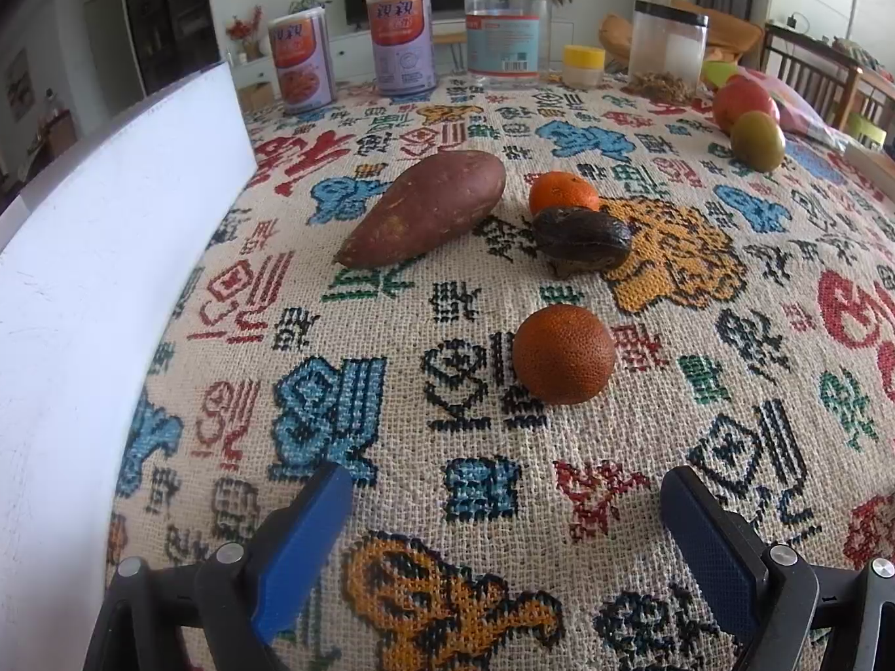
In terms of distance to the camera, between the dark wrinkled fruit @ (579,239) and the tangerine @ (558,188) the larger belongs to the tangerine.
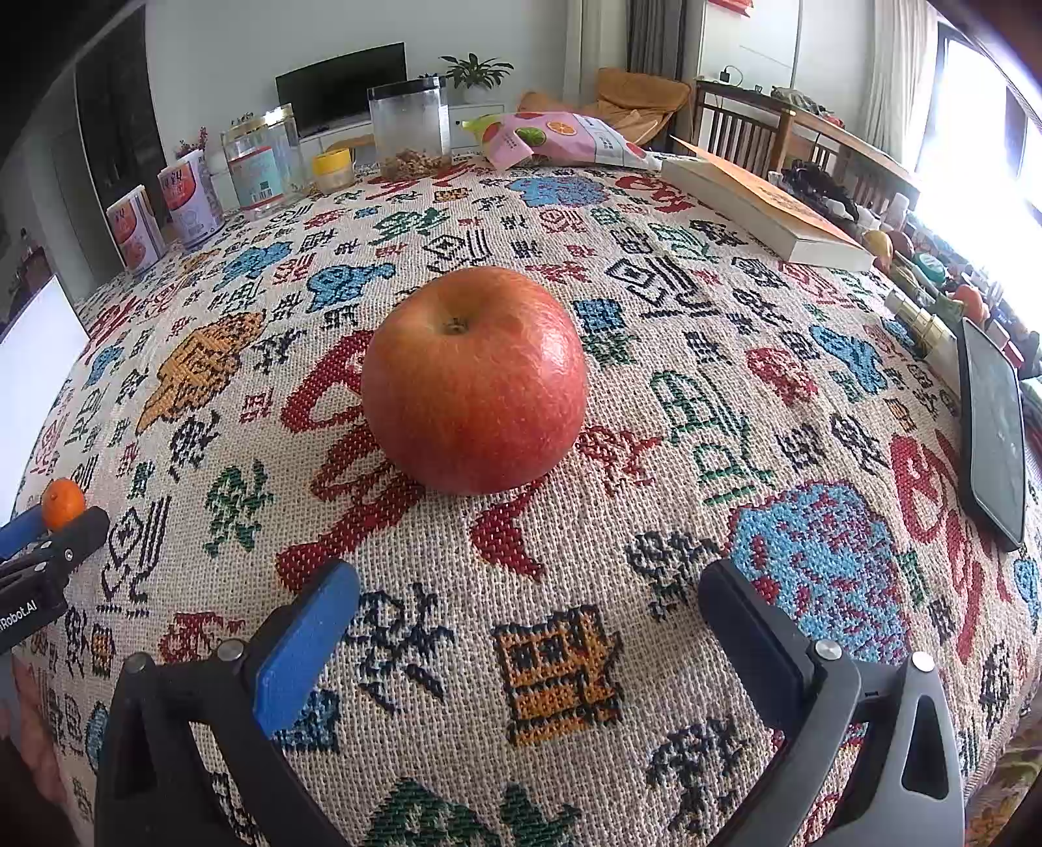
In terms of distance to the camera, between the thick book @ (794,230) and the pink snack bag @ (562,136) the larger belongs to the pink snack bag.
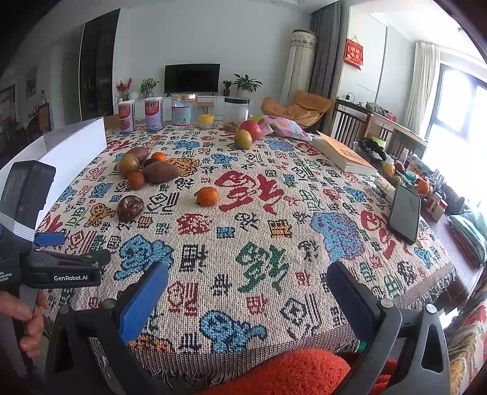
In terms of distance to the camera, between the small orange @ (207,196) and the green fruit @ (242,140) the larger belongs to the green fruit.
